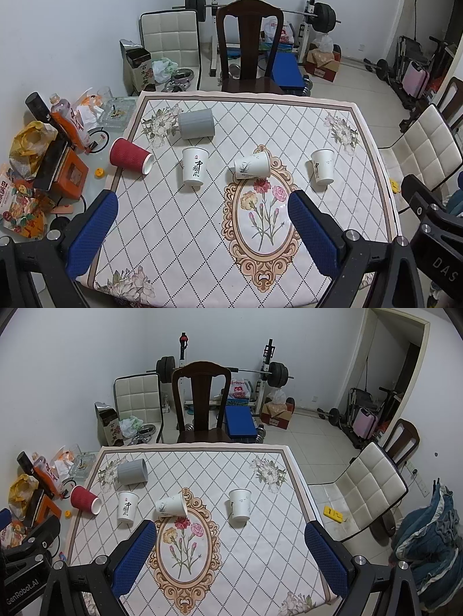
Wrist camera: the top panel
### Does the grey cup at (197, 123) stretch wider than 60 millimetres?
yes

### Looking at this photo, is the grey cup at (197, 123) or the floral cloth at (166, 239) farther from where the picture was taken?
the grey cup

